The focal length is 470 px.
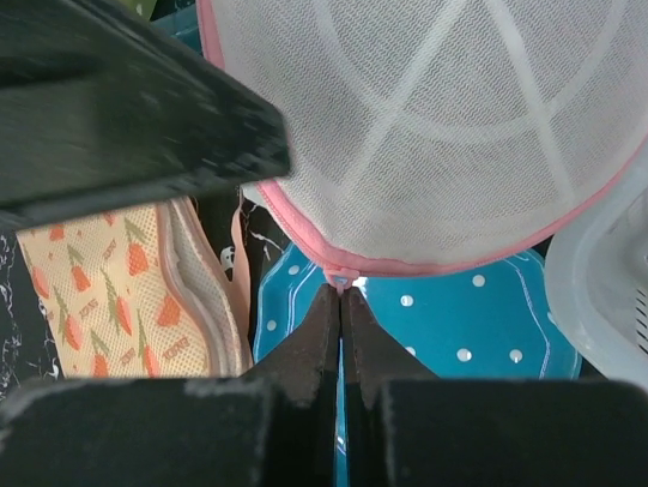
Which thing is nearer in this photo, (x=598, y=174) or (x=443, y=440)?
(x=443, y=440)

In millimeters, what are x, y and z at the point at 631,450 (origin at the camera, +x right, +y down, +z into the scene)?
(20, 14, 30)

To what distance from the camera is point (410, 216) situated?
13.2cm

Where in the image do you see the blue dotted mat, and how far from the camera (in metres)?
(460, 319), 0.277 metres

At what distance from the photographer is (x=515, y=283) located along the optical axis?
26.1 centimetres

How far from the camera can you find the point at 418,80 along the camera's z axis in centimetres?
12.3

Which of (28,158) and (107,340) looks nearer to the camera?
(28,158)

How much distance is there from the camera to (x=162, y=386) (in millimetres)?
35

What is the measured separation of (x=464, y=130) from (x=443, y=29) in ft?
0.088

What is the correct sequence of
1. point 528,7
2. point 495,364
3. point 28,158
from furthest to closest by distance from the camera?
point 495,364 > point 528,7 > point 28,158

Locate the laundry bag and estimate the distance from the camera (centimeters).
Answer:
(460, 98), 12.4 centimeters

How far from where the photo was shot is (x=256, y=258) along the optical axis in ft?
1.131

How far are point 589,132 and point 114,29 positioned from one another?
0.407 ft

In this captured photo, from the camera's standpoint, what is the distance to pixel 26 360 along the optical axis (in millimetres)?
456

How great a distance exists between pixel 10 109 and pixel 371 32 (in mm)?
86

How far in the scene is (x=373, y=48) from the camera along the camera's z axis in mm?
124

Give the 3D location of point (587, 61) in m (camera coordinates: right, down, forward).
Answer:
(0.073, -0.050, 0.125)

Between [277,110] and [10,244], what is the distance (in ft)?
1.555

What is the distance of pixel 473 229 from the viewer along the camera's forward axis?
0.136 meters
